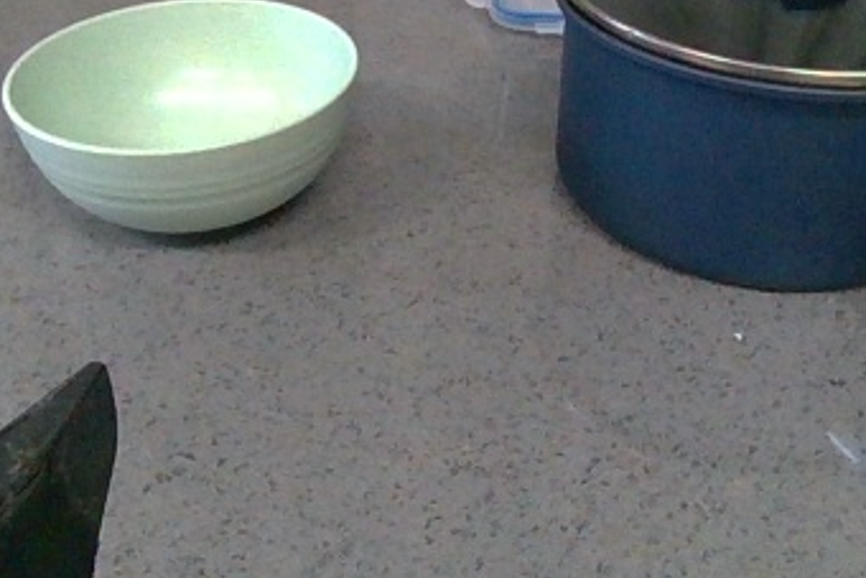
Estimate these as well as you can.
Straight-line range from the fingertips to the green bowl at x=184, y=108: 37.1 cm.
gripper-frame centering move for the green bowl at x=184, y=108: Left 11.7 cm, down 13.4 cm.
